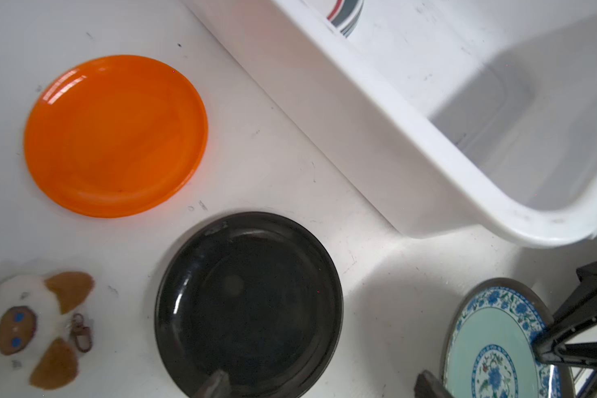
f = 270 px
**Question:** Quick one: in the image, is the teal floral plate seen at <494, 370> down or up from the white plastic bin seen at <396, 116>?
a. down
b. up
**Answer:** a. down

**Question:** Taking the white plastic bin seen at <396, 116> as the reference, is the brown-and-white plush toy closer or farther from the camera's point of view?
a. farther
b. closer
**Answer:** a. farther

**Question:** is the white plastic bin seen at <396, 116> farther from the camera than the teal floral plate seen at <494, 370> or closer? select one please
a. farther
b. closer
**Answer:** b. closer

**Question:** Does steering the gripper right carry it away from the teal floral plate seen at <494, 370>?
a. Yes
b. No
**Answer:** b. No

